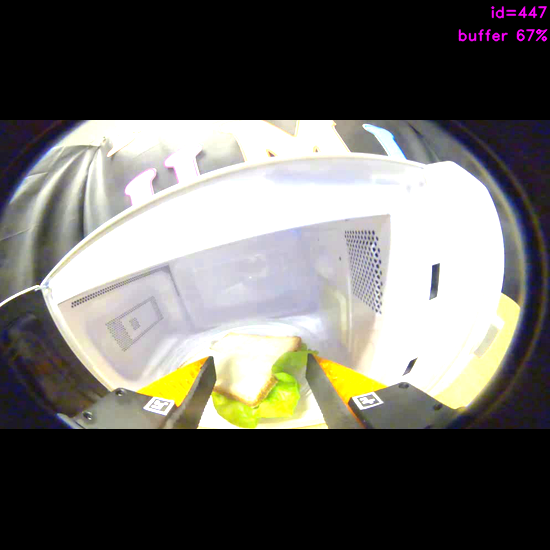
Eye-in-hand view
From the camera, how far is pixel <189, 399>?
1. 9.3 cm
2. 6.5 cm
2
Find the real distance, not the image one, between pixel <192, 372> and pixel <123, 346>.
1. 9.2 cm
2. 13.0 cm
2
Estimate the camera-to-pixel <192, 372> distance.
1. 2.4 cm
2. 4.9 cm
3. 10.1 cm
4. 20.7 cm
3
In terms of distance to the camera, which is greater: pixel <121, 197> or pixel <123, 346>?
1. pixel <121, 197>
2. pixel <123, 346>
1
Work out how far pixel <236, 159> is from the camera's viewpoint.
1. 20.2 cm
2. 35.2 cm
2
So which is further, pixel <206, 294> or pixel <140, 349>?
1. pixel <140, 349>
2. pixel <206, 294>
2
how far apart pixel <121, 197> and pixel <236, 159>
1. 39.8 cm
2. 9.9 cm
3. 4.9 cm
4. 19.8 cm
1
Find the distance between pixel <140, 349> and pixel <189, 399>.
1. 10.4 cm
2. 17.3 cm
2
